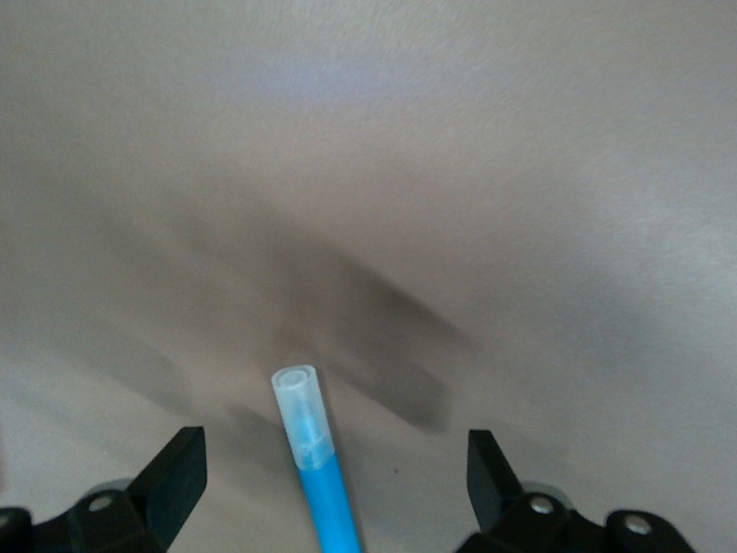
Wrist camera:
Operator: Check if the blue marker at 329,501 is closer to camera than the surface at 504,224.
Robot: no
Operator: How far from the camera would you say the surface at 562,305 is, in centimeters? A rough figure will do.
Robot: 14cm
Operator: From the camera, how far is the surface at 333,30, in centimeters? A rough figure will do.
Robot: 12cm
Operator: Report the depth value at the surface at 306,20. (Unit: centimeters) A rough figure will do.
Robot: 12cm
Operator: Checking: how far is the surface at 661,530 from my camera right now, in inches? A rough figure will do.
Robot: 4in
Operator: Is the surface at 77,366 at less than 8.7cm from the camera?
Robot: no
